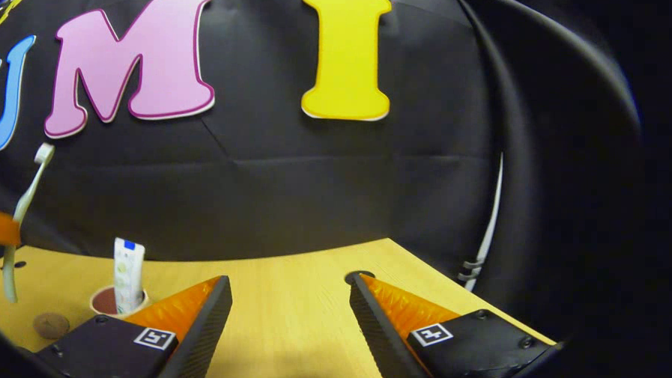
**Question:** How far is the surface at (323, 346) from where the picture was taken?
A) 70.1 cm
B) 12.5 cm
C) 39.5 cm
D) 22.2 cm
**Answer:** D) 22.2 cm

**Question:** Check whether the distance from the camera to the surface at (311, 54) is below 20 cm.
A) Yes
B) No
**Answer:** B) No

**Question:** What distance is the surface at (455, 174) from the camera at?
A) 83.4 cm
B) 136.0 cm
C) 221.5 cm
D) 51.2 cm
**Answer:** D) 51.2 cm

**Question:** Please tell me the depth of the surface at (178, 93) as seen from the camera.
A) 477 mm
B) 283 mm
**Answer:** B) 283 mm

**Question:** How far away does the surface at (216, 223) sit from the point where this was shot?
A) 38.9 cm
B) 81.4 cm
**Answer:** A) 38.9 cm

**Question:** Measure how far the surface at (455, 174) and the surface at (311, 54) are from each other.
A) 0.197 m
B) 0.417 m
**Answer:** B) 0.417 m

